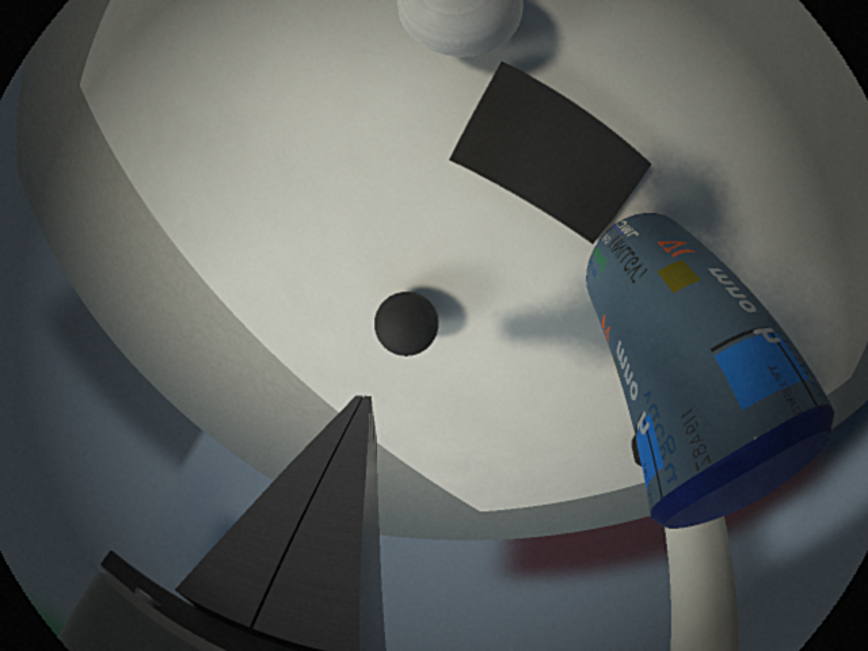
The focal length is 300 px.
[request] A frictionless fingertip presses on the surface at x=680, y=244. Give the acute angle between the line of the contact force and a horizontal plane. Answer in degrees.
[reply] Around 0°.
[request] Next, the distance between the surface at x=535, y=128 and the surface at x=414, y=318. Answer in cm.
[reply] Around 10.1 centimeters.
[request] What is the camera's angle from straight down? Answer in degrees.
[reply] Around 41°.
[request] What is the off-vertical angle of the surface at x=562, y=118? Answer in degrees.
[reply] Around 90°.
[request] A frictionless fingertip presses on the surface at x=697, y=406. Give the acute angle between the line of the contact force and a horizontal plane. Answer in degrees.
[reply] Around 0°.
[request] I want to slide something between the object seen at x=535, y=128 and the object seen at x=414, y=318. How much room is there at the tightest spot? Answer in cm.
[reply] Around 6.8 centimeters.
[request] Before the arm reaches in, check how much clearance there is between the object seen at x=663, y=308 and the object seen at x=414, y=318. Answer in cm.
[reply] Around 8.0 centimeters.
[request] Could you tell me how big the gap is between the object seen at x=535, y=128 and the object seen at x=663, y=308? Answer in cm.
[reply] Around 0.6 centimeters.
